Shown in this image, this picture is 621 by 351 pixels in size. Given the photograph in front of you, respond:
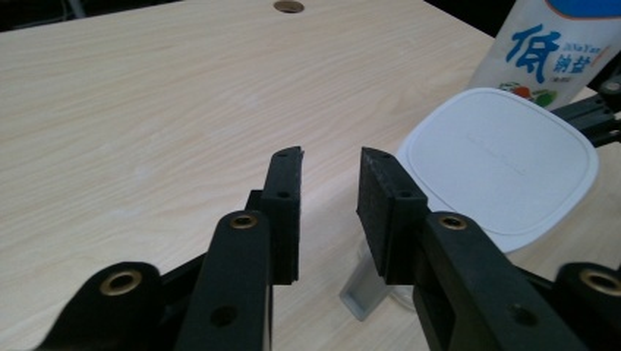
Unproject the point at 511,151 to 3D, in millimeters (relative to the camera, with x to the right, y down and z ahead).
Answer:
(100, -12, 158)

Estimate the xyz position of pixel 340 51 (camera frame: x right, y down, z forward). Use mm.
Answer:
(41, -171, 436)

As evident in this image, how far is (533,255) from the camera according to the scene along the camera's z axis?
0.271m

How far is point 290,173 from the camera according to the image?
95mm

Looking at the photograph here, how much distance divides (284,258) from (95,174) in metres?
0.254

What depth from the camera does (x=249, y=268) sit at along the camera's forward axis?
60 millimetres

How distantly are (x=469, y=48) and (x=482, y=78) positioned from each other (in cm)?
22.6

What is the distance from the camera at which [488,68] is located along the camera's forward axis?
292 millimetres

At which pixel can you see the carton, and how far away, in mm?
(545, 50), 253 mm

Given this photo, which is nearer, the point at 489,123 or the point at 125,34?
the point at 489,123

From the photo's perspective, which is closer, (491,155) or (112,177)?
(491,155)

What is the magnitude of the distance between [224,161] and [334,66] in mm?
207

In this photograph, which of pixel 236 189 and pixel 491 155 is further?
pixel 236 189

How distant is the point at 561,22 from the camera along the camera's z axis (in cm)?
23.8

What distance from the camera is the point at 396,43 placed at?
470 millimetres

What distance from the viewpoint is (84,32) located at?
393mm

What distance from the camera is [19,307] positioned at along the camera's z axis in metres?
0.200

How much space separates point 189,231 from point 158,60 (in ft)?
0.788
